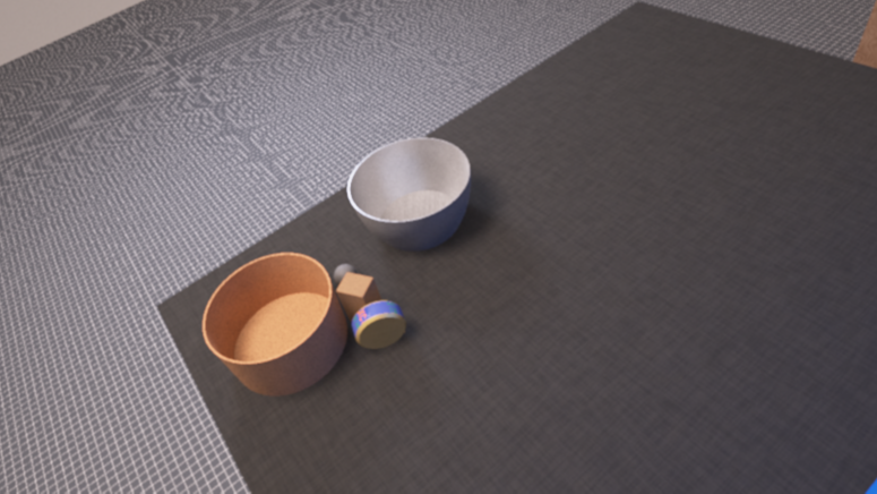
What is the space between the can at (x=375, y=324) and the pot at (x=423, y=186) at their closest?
13.6 centimetres
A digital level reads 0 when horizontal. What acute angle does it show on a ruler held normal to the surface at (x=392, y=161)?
10°
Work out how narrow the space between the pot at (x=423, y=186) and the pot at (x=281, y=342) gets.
12.1 centimetres
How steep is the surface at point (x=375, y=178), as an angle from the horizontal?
76°
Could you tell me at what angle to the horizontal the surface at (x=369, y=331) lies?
89°
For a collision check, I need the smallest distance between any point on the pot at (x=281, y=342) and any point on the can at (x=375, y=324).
2.3 centimetres
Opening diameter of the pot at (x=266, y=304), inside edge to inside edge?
21.0 centimetres
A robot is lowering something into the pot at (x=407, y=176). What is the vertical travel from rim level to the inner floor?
11.3 centimetres
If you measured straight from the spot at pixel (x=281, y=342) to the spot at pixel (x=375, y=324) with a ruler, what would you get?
20.1 centimetres
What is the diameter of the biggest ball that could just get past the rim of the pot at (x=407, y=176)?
22.7 centimetres
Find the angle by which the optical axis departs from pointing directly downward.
43°
